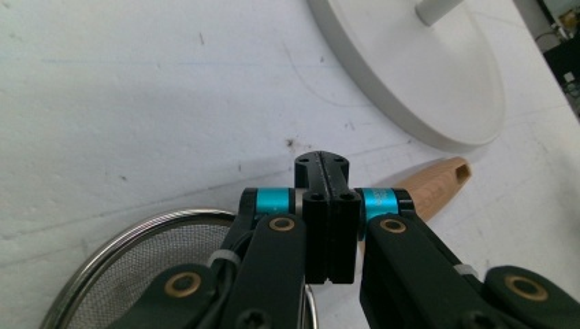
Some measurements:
Would you say pixel [542, 40] sits under 400 centimetres away from the camera?
(1) Yes (2) No
-> (1) Yes
Could you estimate how far pixel [30, 272] is from the camera?
(1) 3.6 centimetres (2) 7.4 centimetres
-> (2) 7.4 centimetres
distance from camera to pixel [192, 151]?
(1) 7.6 centimetres (2) 10.6 centimetres (3) 5.4 centimetres (4) 14.8 centimetres
-> (2) 10.6 centimetres
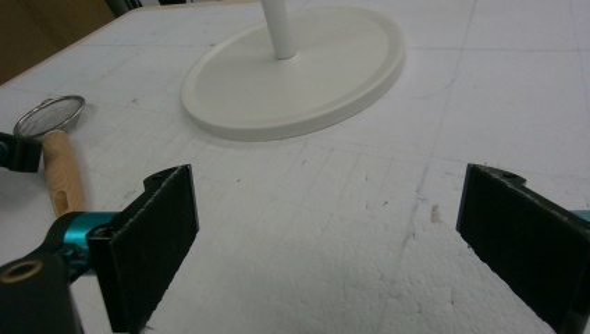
Would you say pixel [117, 114] sits under 40 centimetres away from the camera?
(1) No (2) Yes
-> (2) Yes
Could you estimate how far pixel [440, 231] is from the camera?
(1) 7.0 centimetres (2) 14.4 centimetres
-> (2) 14.4 centimetres
distance from camera to the handle near [61, 173]?
(1) 23.2 centimetres (2) 14.6 centimetres
-> (1) 23.2 centimetres
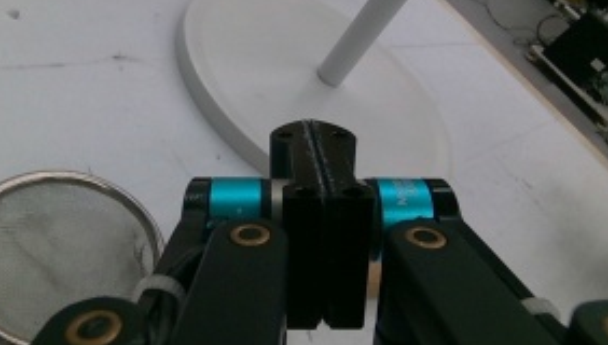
Would you say the strainer near [48, 240] sits under 30 centimetres away from the camera?
(1) No (2) Yes
-> (2) Yes
Could you estimate how far pixel [298, 108] is from the camera?
(1) 28.3 centimetres (2) 14.9 centimetres (3) 7.8 centimetres (4) 4.1 centimetres
-> (1) 28.3 centimetres
distance from camera to pixel [587, 18]?
(1) 270.1 centimetres (2) 511.1 centimetres
-> (1) 270.1 centimetres
